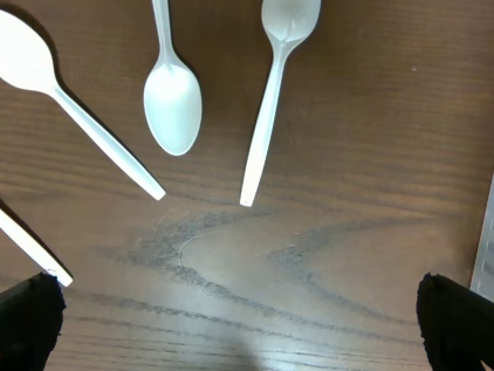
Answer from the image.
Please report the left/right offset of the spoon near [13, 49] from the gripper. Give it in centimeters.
14.6 cm left
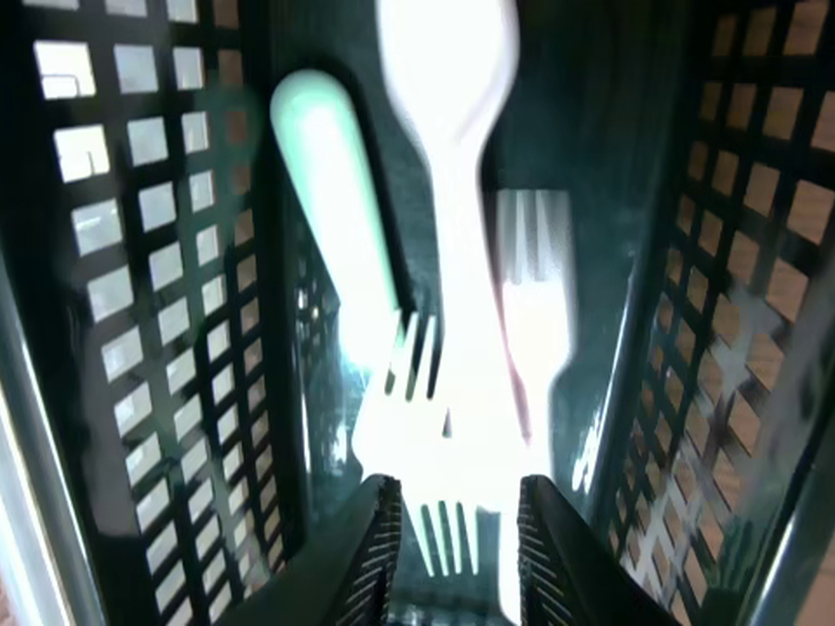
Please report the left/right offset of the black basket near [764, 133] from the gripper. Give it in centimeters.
5.3 cm right
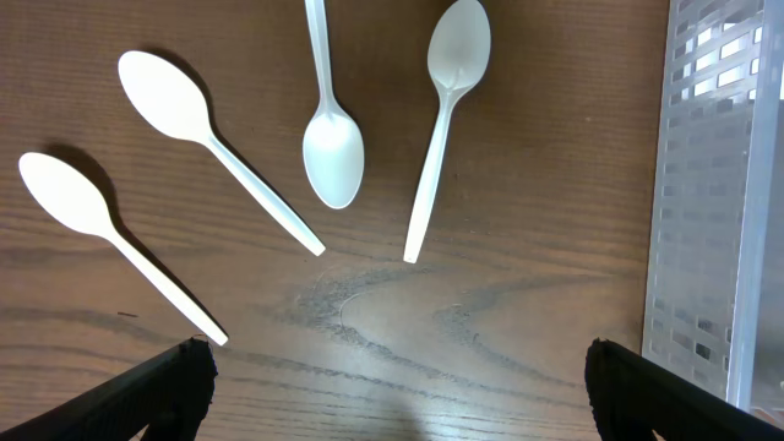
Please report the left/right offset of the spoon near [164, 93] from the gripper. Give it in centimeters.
14.3 cm left
